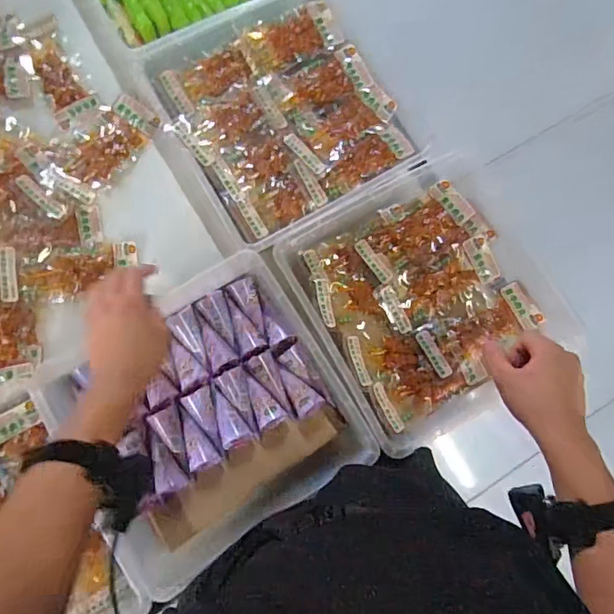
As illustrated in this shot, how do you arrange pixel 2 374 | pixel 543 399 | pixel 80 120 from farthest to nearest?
1. pixel 80 120
2. pixel 2 374
3. pixel 543 399

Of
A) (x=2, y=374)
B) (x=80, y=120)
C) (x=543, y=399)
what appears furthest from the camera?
(x=80, y=120)

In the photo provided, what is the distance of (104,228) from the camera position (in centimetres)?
63.0

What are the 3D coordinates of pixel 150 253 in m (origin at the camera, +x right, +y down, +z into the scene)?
(-0.206, -0.070, 0.641)

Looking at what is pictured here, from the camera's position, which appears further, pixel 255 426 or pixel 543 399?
pixel 255 426

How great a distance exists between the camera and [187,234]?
0.660 metres

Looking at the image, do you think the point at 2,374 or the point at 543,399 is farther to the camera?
the point at 2,374

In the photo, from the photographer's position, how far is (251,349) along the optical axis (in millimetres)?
607

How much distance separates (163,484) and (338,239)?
37.2cm

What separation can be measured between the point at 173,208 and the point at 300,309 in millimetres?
223

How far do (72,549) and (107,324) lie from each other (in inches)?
7.90

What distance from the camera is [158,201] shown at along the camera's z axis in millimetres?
646

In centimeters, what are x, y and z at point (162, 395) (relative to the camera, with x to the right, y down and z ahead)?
(-17.4, 10.6, 58.6)

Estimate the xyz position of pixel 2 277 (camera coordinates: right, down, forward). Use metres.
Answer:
(-0.361, -0.035, 0.580)

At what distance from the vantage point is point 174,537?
1.869 ft

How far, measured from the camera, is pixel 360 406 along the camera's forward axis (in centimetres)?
58.1

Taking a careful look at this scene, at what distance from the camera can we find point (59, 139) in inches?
25.00

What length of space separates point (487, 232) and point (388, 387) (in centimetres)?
24.3

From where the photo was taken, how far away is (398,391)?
63.2cm

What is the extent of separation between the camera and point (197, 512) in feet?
1.899

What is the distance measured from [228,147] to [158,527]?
464mm

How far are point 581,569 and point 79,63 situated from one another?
0.809 meters

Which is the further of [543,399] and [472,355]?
[472,355]
